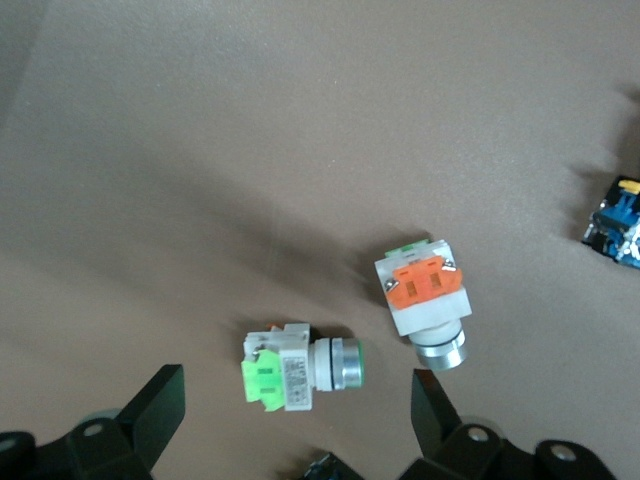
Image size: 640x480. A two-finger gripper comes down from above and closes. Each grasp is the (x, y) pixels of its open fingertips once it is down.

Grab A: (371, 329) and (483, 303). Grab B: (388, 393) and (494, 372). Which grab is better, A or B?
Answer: A

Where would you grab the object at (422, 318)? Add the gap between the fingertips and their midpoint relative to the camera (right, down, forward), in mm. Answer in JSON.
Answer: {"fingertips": [[372, 317], [478, 283]], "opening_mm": 59, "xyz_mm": [54, 30, 206]}

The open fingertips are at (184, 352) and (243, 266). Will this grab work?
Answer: No

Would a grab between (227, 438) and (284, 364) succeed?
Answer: No

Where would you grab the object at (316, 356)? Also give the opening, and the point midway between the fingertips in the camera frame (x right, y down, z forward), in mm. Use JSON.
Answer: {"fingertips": [[258, 402], [334, 307]], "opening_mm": 76, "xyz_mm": [-16, 63, 218]}

